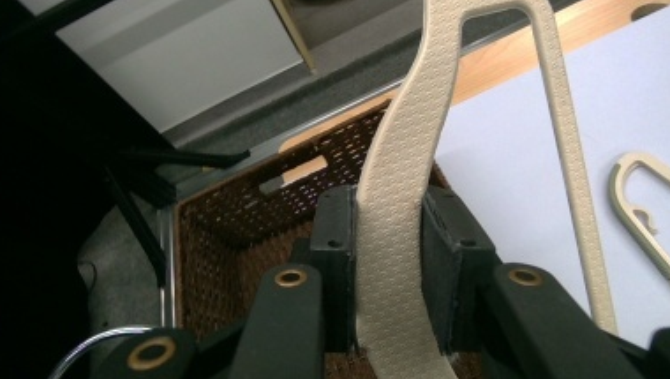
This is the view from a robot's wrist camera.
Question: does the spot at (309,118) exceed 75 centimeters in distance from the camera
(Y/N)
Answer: Y.

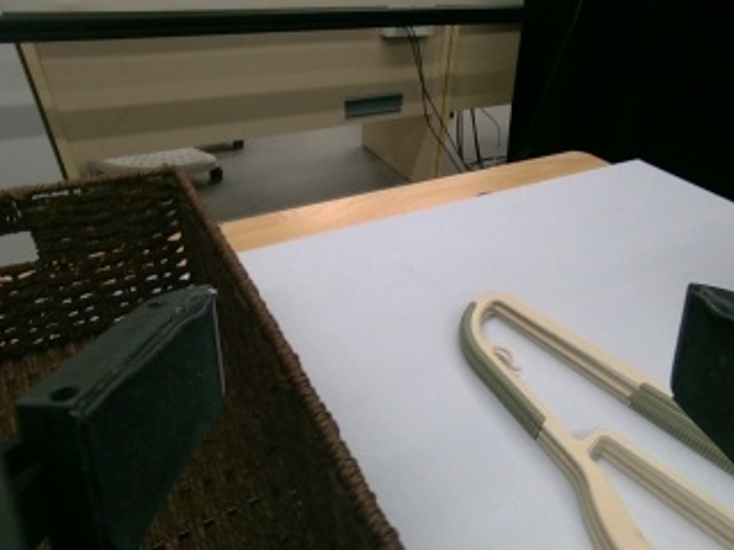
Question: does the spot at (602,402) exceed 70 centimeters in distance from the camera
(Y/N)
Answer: N.

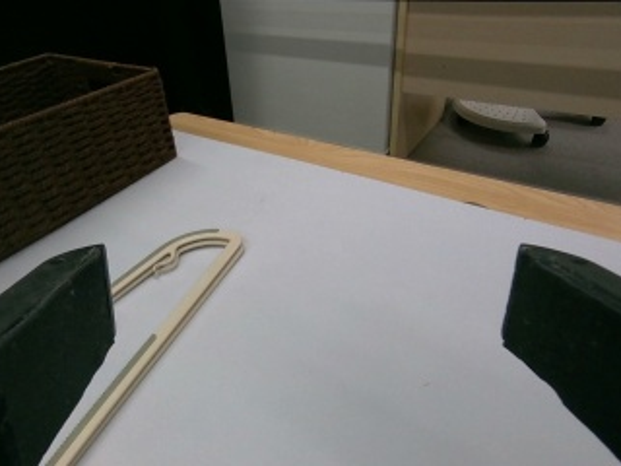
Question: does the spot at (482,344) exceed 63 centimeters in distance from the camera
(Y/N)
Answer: N.

